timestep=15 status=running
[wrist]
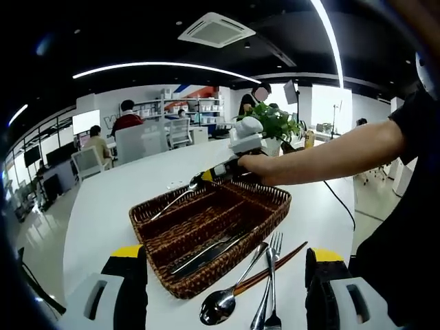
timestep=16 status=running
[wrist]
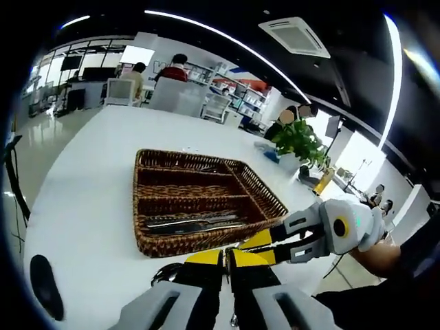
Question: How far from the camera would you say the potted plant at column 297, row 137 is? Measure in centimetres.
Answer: 69.6

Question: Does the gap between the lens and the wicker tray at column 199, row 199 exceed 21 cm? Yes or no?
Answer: Yes.

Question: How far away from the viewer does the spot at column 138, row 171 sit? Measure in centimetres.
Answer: 25.3

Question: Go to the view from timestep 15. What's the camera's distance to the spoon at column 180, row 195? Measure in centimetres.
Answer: 39.8

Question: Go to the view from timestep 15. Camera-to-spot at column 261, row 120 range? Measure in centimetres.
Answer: 73.3

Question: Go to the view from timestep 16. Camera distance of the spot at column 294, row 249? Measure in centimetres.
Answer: 16.6

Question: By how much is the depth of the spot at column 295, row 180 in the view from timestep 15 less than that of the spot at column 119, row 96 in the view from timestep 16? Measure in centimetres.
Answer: 104.8

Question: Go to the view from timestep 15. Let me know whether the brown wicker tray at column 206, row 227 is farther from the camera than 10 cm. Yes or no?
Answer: Yes.

